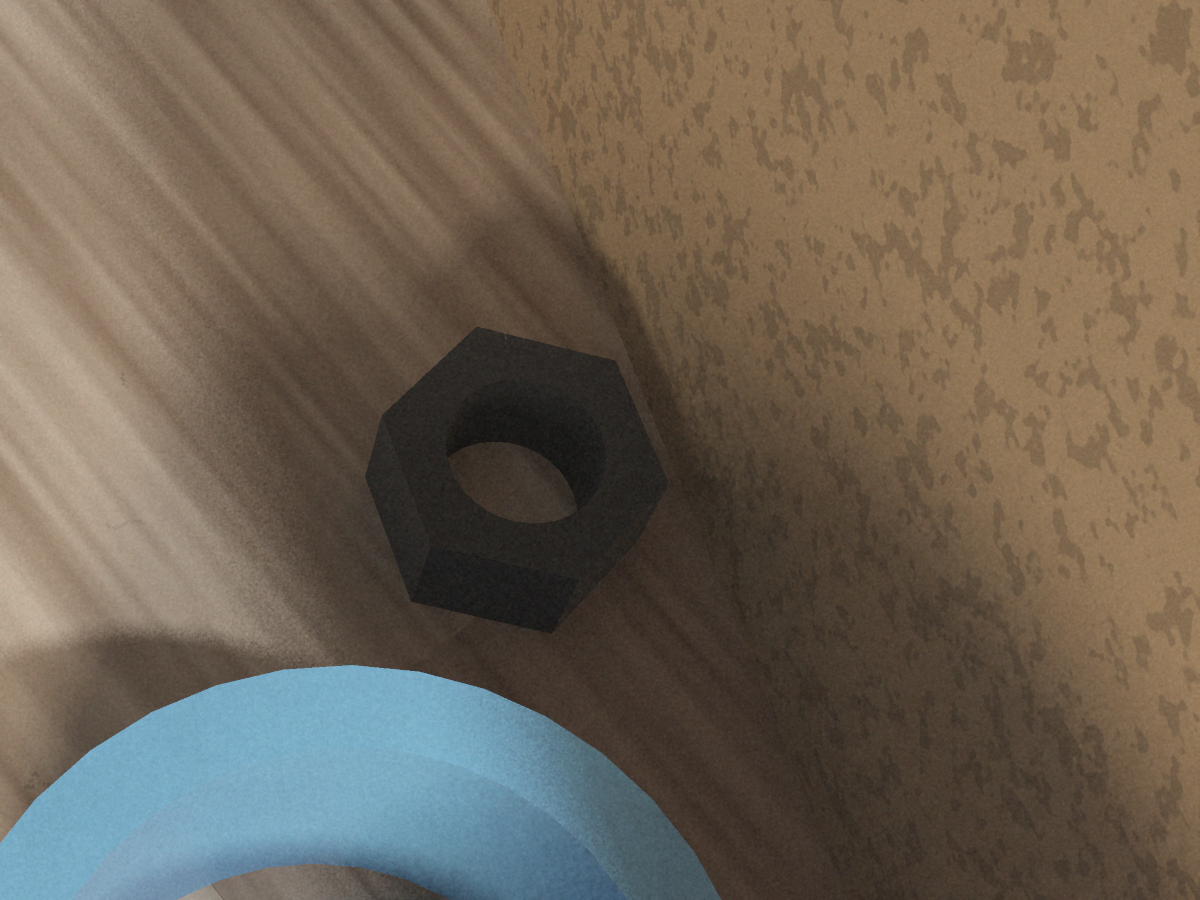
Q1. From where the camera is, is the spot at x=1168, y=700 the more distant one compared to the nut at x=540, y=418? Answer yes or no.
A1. no

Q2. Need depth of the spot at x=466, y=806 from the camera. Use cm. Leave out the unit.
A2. 27.1

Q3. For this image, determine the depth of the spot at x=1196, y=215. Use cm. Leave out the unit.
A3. 20.7

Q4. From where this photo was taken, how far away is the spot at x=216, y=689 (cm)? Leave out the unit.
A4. 25.9

